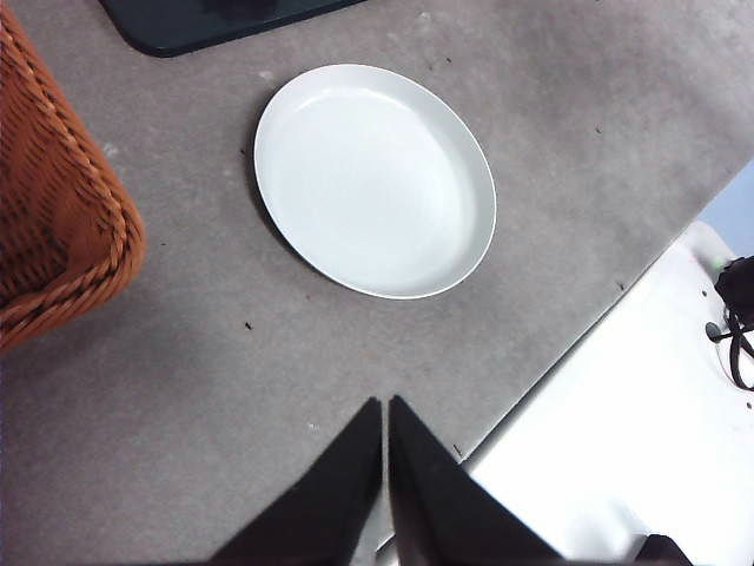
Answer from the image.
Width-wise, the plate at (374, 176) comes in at 18.9 cm.
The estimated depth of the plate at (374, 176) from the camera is 40.0 cm.
